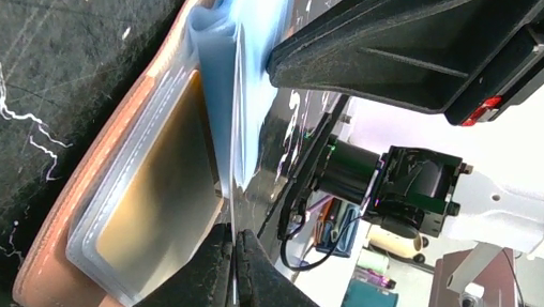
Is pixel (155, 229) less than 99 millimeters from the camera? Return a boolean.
False
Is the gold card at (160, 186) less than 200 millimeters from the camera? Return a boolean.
True
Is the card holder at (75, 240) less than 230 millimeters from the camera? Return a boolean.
True
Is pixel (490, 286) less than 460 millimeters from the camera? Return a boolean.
False
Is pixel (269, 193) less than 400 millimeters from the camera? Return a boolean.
True
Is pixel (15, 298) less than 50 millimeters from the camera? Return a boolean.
False
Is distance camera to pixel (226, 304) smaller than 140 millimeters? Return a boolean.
True
